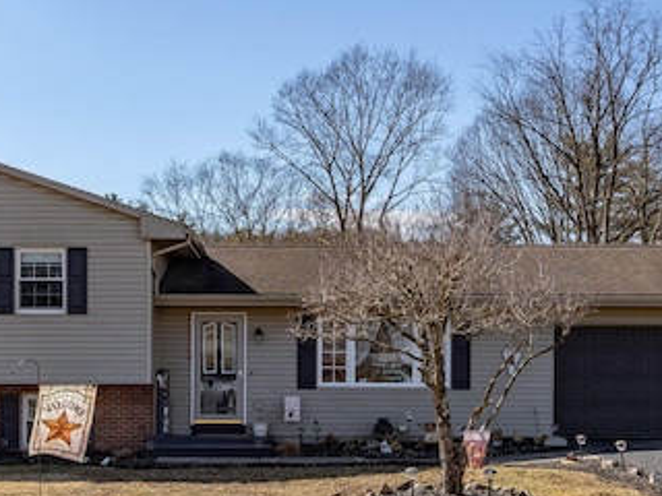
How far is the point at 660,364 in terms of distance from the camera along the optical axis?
649 inches

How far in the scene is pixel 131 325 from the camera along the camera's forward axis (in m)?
14.7

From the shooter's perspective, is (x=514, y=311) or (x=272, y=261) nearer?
(x=514, y=311)

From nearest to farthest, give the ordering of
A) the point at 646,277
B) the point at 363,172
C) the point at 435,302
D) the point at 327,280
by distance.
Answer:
the point at 435,302 < the point at 327,280 < the point at 646,277 < the point at 363,172

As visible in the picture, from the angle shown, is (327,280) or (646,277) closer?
(327,280)

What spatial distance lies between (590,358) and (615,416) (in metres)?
1.16

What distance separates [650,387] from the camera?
647 inches

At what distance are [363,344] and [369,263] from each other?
5.12m

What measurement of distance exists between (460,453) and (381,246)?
3.05 m

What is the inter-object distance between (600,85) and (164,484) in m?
27.0

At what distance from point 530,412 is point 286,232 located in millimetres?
21198

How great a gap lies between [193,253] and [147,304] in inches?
108

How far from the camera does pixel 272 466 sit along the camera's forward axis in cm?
1382

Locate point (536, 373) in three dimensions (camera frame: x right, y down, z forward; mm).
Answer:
(3719, 2285, 16109)

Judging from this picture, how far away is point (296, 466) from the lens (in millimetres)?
13805

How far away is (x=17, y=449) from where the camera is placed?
48.3 ft

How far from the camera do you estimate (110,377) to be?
14.7 meters

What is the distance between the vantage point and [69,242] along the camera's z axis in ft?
48.5

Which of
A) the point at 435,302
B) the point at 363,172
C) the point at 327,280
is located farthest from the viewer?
the point at 363,172

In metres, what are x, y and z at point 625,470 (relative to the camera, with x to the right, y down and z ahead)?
(4.17, 3.17, 12.59)

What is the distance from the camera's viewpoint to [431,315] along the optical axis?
10.0 metres

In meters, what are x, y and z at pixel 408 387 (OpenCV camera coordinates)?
(1.40, 2.54, 15.92)

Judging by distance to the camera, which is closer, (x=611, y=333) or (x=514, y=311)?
(x=514, y=311)
